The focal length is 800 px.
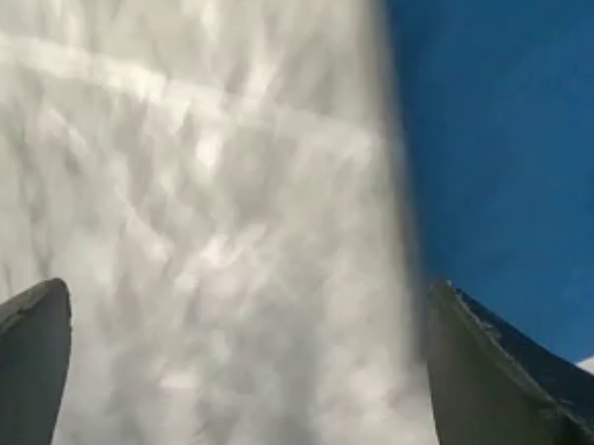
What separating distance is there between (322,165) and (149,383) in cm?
7.1

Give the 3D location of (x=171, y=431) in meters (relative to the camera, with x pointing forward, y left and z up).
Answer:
(0.213, 0.033, -0.055)

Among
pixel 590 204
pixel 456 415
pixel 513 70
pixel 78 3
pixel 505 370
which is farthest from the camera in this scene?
pixel 590 204

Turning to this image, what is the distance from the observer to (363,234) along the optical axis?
208 mm

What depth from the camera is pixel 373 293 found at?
0.214 m

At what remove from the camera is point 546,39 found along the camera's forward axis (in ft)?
0.634

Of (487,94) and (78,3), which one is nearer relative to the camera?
(78,3)

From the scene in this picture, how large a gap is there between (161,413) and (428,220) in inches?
3.38

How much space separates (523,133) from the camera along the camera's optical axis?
0.203 meters

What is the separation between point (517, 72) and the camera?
7.71 inches

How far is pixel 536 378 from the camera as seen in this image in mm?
98

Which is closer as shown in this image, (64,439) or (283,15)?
(283,15)

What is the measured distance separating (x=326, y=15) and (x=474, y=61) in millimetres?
38

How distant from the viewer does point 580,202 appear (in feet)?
0.704

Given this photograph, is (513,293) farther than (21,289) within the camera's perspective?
Yes

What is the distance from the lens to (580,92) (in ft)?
0.661

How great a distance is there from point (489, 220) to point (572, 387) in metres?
0.117

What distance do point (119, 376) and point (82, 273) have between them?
0.098ft

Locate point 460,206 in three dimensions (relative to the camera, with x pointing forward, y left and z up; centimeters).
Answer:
(20.7, -4.2, 0.4)

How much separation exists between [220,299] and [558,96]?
9.9cm

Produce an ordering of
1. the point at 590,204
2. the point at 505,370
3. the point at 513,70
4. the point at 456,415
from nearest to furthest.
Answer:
the point at 505,370 → the point at 456,415 → the point at 513,70 → the point at 590,204

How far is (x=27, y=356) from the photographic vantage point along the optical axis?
0.122 meters

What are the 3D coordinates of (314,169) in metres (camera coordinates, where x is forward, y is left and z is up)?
(0.200, -0.004, 0.013)
